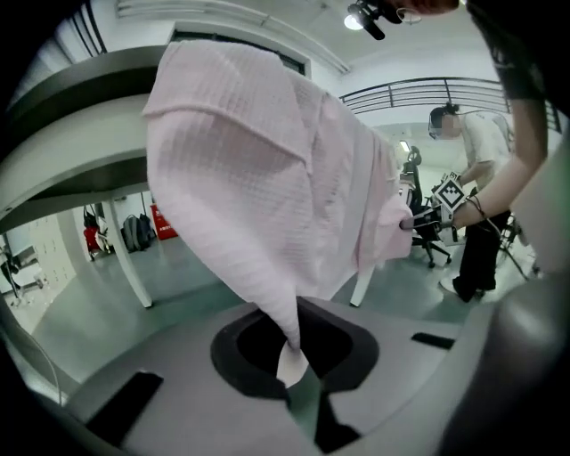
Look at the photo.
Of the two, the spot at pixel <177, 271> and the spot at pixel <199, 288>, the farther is the spot at pixel <177, 271>.
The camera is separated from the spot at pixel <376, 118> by 253.8 cm.
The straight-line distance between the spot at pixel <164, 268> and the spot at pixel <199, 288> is 58.8 cm.
